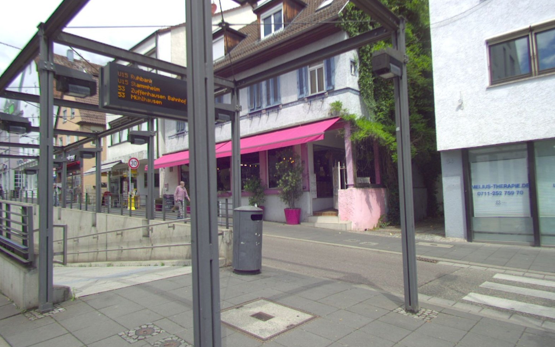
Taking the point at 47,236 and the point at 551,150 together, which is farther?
the point at 47,236

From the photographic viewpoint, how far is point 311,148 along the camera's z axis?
47.5 ft

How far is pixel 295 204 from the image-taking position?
14162 millimetres

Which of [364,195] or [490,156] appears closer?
[490,156]

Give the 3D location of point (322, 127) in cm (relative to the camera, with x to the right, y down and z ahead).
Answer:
(149, -149, 1194)

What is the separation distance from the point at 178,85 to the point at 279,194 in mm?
12618

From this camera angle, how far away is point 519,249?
27.5ft

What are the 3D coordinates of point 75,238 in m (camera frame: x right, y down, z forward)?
(-6.21, 1.95, 10.69)

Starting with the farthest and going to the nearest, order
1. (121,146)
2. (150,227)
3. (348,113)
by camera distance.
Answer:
(121,146) → (348,113) → (150,227)

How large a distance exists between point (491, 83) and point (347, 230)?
572cm

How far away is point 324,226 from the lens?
12.6 metres

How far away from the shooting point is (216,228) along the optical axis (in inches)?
485

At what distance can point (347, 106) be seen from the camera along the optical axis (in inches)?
499

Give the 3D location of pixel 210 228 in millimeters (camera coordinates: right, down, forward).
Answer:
(-2353, 1874, 12342)

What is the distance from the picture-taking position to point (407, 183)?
163 inches

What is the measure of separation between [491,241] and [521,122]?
2.99 meters

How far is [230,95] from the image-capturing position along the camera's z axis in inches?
245

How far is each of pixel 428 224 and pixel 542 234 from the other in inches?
165

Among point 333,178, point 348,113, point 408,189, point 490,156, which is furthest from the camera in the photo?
point 333,178

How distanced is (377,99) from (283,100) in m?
3.73

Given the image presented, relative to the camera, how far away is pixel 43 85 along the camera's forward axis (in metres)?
3.95

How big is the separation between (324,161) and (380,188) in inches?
172
